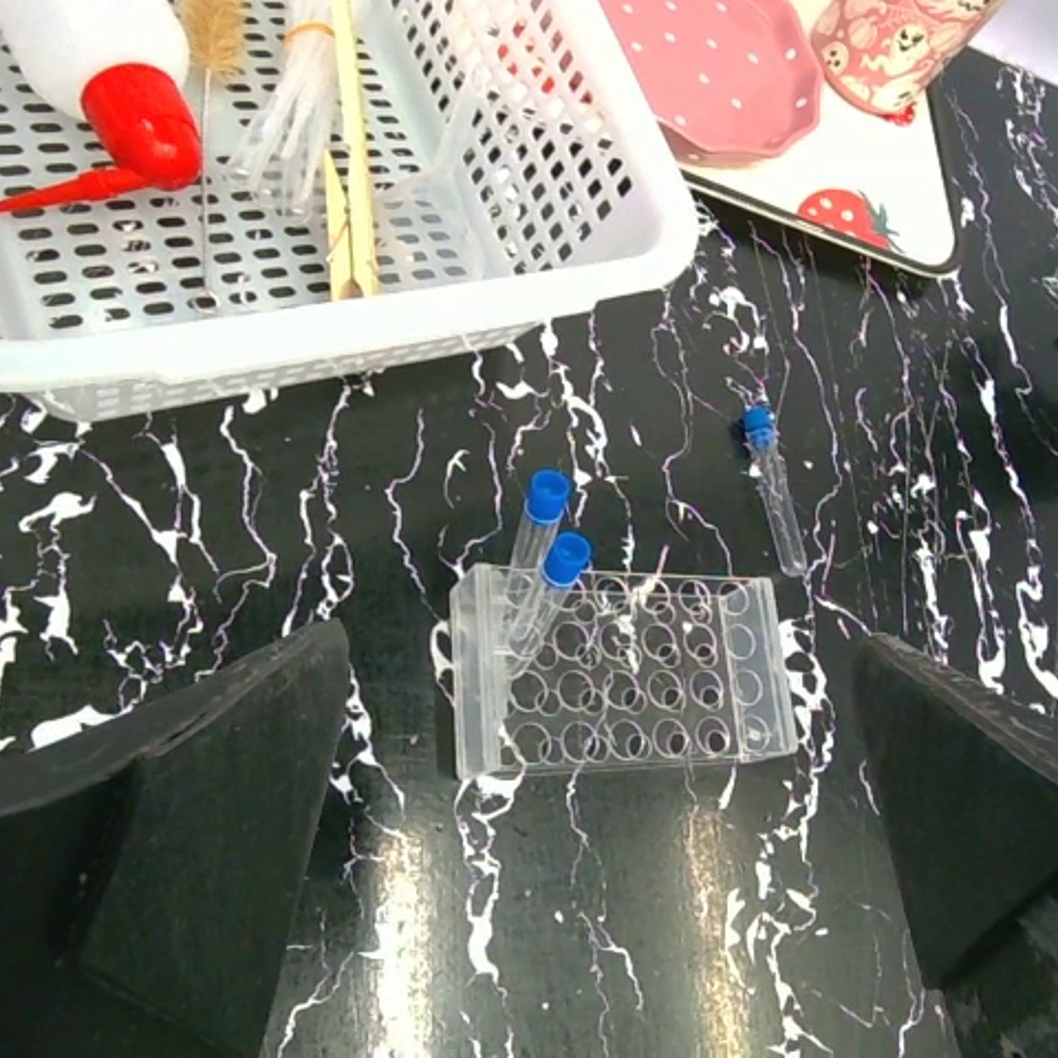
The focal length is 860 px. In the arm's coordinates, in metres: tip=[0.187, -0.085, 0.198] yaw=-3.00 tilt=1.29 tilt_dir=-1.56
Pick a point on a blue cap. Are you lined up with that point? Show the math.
Blue cap: at (547, 497)
Where the gripper would land if it went straight down: (386, 775)
Error right in the image ≈ 0.024 m
Error up in the image ≈ 0.078 m
Image right, in the arm's axes = (cos(yaw), sin(yaw)) = (cos(-3.00), sin(-3.00)) = (-0.990, -0.141)
Image up, in the arm's axes = (-sin(yaw), cos(yaw)) = (0.141, -0.990)
Move = error right × image right + error up × image up = 0.024 × (-0.990, -0.141) + 0.078 × (0.141, -0.990) = (-0.013, -0.081) m
Goal = tip + move = (0.187, -0.085) + (-0.013, -0.081) = (0.174, -0.166) m
Length of the move = √((-0.013)² + (-0.081)²) = 0.082 m
Lined up (within 0.02 m)? 0.082 ≥ 0.02, so no
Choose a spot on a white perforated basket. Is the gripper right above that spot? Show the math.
White perforated basket: at (532, 192)
Where the gripper would land if it went straight down: (386, 775)
Error right in the image ≈ 0.026 m
Error up in the image ≈ 0.244 m
Image right, in the arm's axes = (cos(yaw), sin(yaw)) = (cos(-3.00), sin(-3.00)) = (-0.990, -0.141)
Image up, in the arm's axes = (-sin(yaw), cos(yaw)) = (0.141, -0.990)
Move = error right × image right + error up × image up = 0.026 × (-0.990, -0.141) + 0.244 × (0.141, -0.990) = (0.009, -0.245) m
Goal = tip + move = (0.187, -0.085) + (0.009, -0.245) = (0.196, -0.330) m
Length of the move = √(0.009² + (-0.245)²) = 0.245 m
Lined up (within 0.02 m)? 0.245 ≥ 0.02, so no
